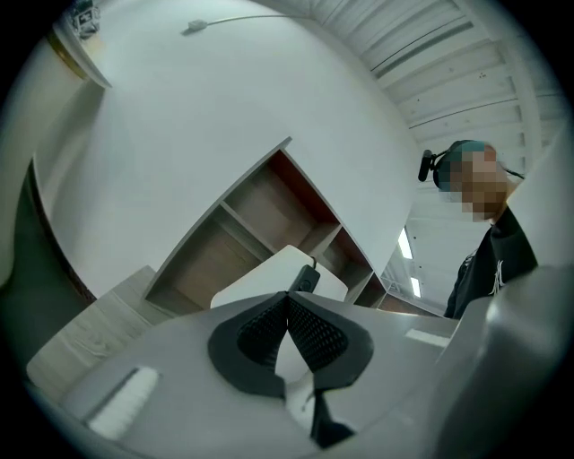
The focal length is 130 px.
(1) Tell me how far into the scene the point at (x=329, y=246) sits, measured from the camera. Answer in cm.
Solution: 57.2 centimeters
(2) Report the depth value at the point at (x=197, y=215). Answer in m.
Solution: 0.383 meters
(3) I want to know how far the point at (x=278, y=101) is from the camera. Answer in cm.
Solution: 44.8 centimeters
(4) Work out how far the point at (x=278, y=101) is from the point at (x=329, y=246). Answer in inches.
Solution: 26.1 inches
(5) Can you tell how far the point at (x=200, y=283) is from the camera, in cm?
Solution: 39.0 centimeters
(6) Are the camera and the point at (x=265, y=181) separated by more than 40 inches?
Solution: No
